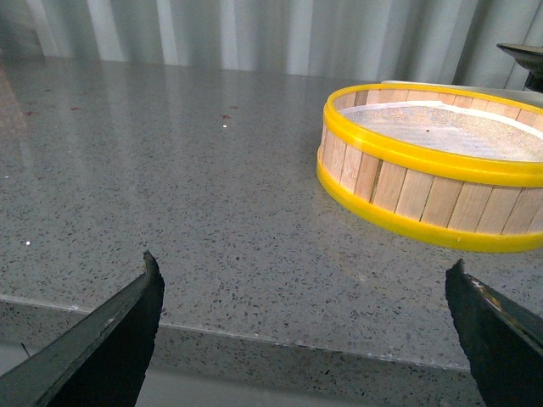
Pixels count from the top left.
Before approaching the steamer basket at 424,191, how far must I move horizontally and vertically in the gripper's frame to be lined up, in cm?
9.4 cm right, 3.4 cm down
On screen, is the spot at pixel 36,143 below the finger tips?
No
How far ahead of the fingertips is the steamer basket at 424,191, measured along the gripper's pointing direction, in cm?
Approximately 12.4 cm
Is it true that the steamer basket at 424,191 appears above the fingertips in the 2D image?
Yes
